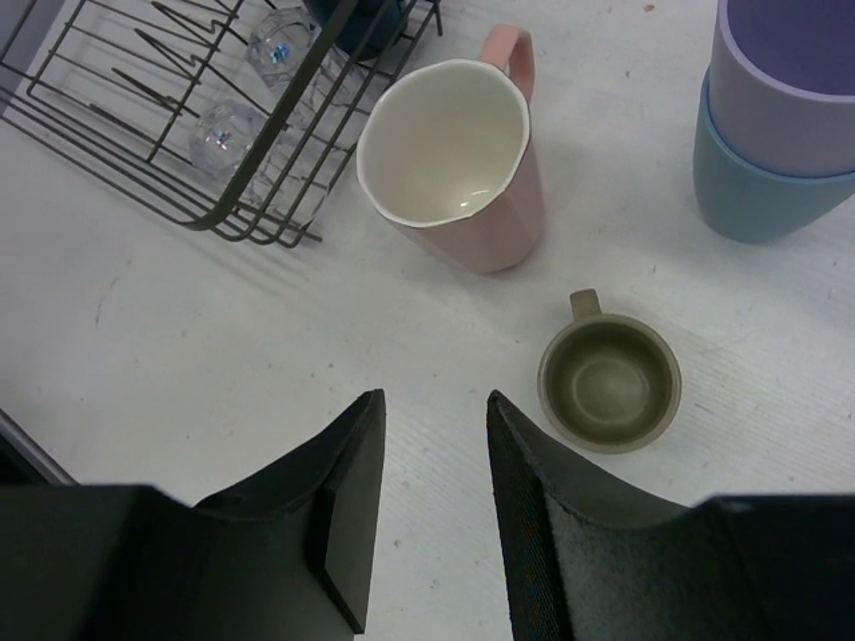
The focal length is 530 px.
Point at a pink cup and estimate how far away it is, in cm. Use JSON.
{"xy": [446, 163], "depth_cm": 29.0}
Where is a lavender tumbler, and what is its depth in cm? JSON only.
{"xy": [791, 140], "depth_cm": 17.5}
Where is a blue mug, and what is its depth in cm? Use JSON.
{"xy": [388, 32], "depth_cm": 34.3}
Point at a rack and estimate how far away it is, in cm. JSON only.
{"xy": [114, 96], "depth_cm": 48.5}
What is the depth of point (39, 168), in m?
0.502
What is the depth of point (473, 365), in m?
0.325
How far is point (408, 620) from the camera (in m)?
0.310
